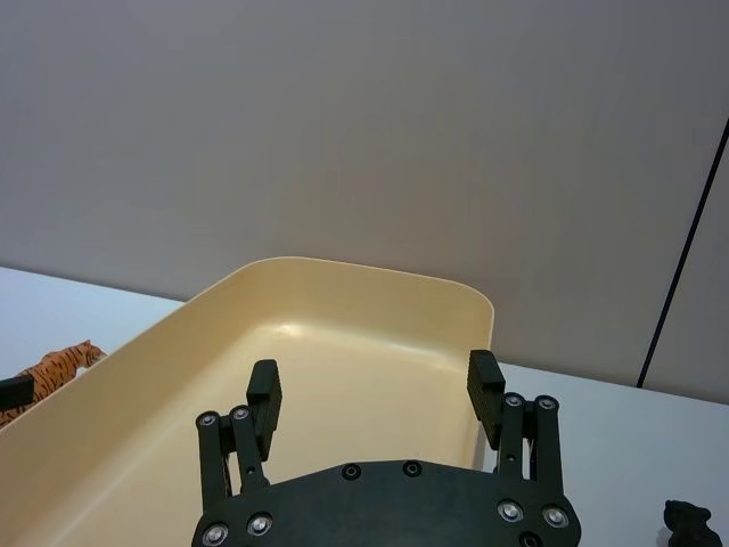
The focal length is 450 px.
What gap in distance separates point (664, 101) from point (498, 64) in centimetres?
12.4

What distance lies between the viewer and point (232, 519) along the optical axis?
10.4cm

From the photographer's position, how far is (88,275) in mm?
554

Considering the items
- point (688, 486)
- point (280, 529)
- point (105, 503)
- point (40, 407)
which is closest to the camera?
point (280, 529)

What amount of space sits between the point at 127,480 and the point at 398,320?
26.2cm

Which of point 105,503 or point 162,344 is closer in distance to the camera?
point 105,503

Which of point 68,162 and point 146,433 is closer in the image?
point 146,433

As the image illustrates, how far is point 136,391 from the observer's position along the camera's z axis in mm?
337

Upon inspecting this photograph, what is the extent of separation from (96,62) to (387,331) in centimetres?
38.7

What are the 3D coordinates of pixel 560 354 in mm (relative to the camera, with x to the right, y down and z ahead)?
(190, 80, 438)

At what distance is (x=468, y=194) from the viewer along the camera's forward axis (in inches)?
15.58

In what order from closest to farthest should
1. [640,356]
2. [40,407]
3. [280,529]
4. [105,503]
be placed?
1. [280,529]
2. [40,407]
3. [105,503]
4. [640,356]

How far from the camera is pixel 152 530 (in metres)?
0.28

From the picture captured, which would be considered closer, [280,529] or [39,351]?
[280,529]

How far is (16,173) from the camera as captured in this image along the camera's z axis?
513 millimetres

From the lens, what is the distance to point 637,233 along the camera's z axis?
1.218ft

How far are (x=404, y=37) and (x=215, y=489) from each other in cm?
34.2

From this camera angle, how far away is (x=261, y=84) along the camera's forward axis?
0.40 m

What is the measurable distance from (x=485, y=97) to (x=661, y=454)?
31.7cm

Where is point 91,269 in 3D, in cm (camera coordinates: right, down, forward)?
(-34.1, -0.5, 54.9)

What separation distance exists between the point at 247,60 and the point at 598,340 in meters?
0.41

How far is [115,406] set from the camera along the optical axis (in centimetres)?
32.0

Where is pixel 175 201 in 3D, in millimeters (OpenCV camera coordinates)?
(-205, -78, 479)
